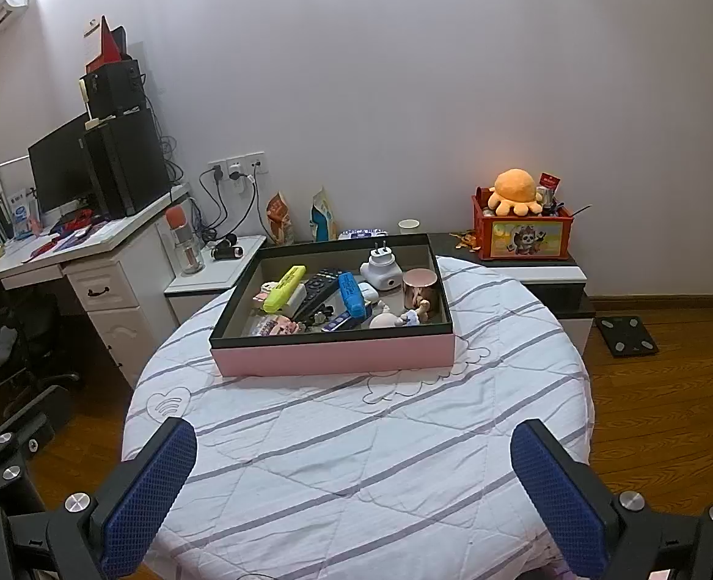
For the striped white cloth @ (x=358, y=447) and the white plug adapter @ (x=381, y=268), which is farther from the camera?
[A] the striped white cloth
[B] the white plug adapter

B

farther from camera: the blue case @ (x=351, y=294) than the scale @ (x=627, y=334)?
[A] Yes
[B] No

B

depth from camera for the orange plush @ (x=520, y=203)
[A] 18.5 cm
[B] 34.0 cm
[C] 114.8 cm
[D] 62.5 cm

C

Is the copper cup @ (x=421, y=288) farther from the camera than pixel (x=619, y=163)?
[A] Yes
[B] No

B

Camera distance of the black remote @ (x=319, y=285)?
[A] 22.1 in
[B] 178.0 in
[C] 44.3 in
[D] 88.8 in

A

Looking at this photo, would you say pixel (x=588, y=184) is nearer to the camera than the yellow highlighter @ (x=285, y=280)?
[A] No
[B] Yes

A

